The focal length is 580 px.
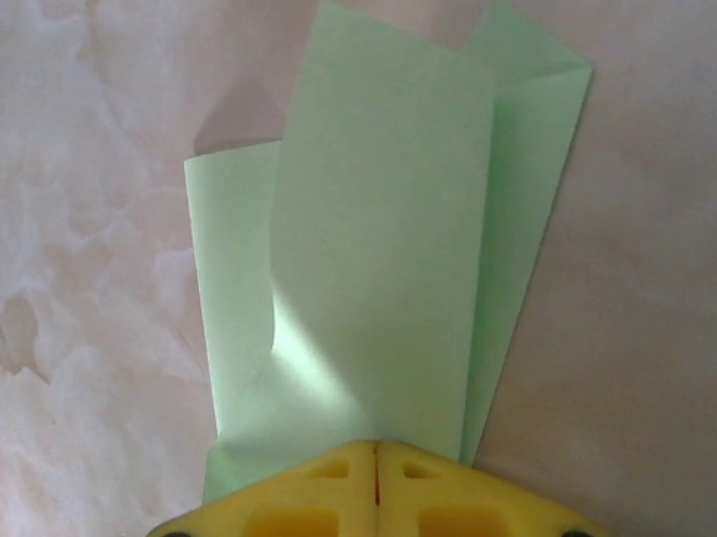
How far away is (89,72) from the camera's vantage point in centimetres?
13.7

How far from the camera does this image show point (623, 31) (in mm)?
63

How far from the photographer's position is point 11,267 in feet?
0.60

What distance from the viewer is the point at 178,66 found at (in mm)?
115

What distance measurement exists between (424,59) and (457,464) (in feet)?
0.18

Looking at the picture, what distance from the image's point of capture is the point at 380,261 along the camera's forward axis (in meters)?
0.08

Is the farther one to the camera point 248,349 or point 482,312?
point 248,349

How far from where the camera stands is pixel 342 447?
88 mm

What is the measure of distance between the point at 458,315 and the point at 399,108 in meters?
0.03

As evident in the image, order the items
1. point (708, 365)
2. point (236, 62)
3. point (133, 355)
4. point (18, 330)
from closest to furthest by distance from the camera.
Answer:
point (708, 365) → point (236, 62) → point (133, 355) → point (18, 330)

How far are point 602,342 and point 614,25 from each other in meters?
0.04

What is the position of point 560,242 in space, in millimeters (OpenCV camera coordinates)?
(25, -3, 71)

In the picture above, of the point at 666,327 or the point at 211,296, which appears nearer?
the point at 666,327

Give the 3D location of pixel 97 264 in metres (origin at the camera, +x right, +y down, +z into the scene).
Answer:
(-0.066, -0.001, 0.147)

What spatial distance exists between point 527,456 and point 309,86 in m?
0.06

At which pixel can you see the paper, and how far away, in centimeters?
[371, 262], 8.3 centimeters

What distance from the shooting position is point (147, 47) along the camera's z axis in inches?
4.75

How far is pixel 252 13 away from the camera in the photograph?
3.93 inches
